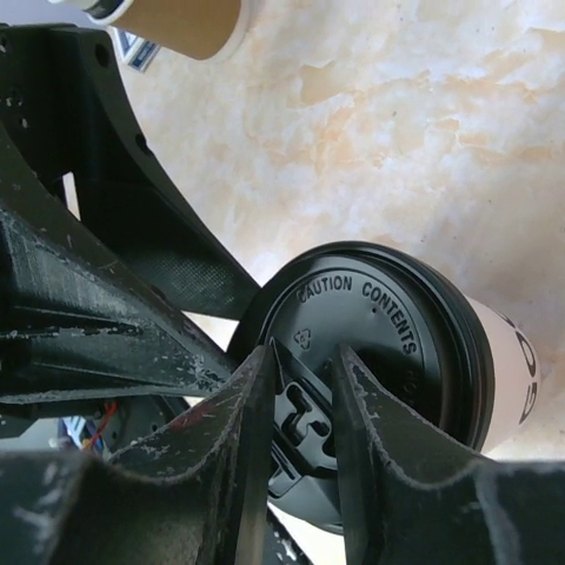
Query: What's the sideways correction so the jaws line up with the black lid? Use a full sentence.
Result: Seen from the wrist camera, the black lid is offset from the fingertips by 1.4 centimeters right.
Query: how much further does the gripper need to advance to be level with the black lid
Use a full sentence.
Result: The approach-axis offset between the TCP and the black lid is 1.5 centimeters.
